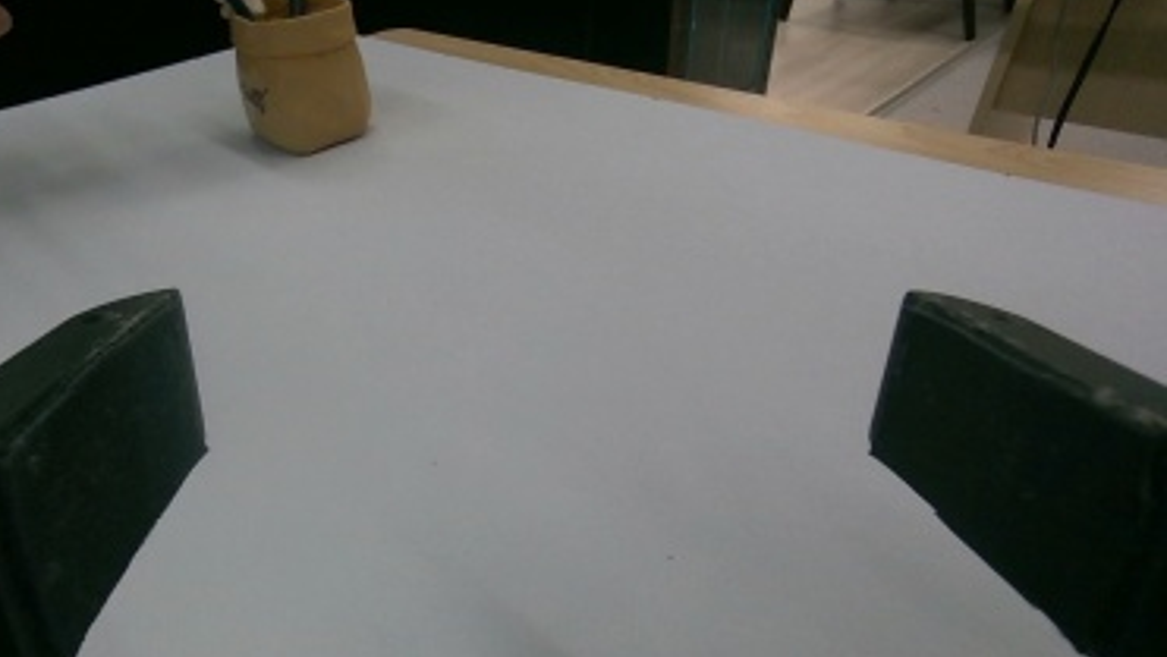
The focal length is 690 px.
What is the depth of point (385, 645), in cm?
16.3
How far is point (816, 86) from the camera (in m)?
2.433
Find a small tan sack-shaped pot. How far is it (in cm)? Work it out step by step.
Pixel: (297, 55)
Opposite edges: (239, 84), (359, 60)
Apparent span = sqrt((359 - 239)^2 + (84 - 60)^2) = 122 px
Actual span ≈ 7.2 cm
Depth = focal length * actual span / apparent span = 690 * 7.2 / 122 = 40.7 cm
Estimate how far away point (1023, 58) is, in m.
1.240
